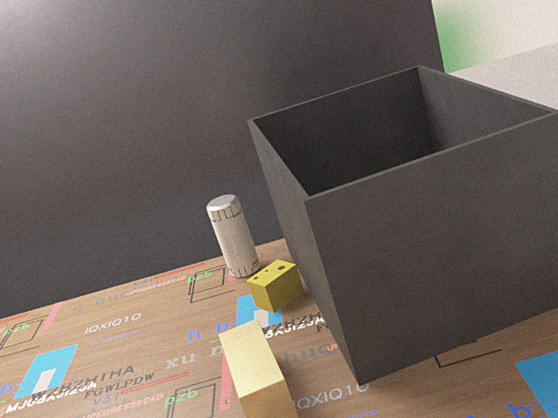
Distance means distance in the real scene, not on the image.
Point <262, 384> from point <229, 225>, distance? 381 mm
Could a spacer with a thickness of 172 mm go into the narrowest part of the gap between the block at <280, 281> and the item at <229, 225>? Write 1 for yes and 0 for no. 0
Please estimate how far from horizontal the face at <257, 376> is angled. 0 degrees
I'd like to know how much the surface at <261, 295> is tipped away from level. 90 degrees
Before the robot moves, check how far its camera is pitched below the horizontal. 22 degrees
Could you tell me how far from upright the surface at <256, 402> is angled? 0 degrees
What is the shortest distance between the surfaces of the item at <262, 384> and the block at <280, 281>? 102 mm
